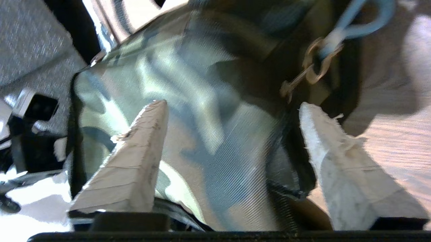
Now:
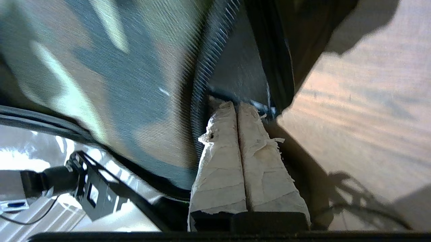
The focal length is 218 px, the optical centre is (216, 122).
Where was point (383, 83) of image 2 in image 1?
[398, 163]
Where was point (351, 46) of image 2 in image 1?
[361, 132]
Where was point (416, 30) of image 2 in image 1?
[411, 122]
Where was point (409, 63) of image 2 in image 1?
[416, 147]
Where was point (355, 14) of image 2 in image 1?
[358, 109]
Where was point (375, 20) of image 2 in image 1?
[375, 114]
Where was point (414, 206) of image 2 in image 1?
out of view
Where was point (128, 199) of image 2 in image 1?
out of view
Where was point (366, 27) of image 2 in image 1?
[369, 119]
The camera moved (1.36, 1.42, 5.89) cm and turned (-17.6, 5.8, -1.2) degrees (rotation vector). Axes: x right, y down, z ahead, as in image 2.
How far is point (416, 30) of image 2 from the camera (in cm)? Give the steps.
In image 1: (411, 122)
Lens distortion: small
Without the rotation = (411, 122) rotated by (17.6, -5.8, 1.2) degrees = (382, 59)
Disparity in x = 382 - 416 = -34 px
Pixels from centre = 382 - 216 = 166 px
Depth = (focal length * move right - pixels from centre * move ahead) / disparity = (218 * 1.36 - 166 * 5.89) / (-34) = (296.48 - 977.74) / (-34) = -681.26 / (-34) = 20.0 cm
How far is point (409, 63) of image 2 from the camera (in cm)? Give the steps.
In image 1: (416, 147)
Lens distortion: small
Without the rotation = (416, 147) rotated by (17.6, -5.8, 1.2) degrees = (380, 84)
Disparity in x = 380 - 409 = -29 px
Pixels from centre = 380 - 216 = 164 px
Depth = (focal length * move right - pixels from centre * move ahead) / disparity = (218 * 1.36 - 164 * 5.89) / (-29) = (296.48 - 965.96) / (-29) = -669.48 / (-29) = 23.1 cm
